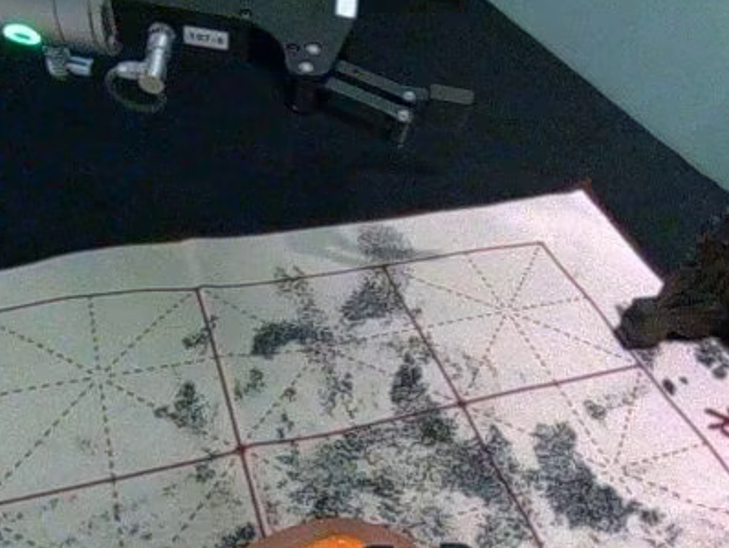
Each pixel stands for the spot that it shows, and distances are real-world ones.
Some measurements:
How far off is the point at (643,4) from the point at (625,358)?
Roughly 30.9 cm
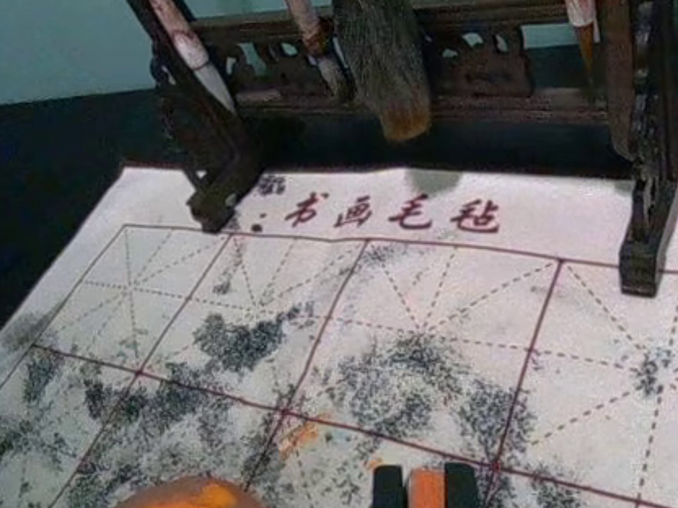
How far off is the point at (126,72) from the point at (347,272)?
Roughly 35.9 cm
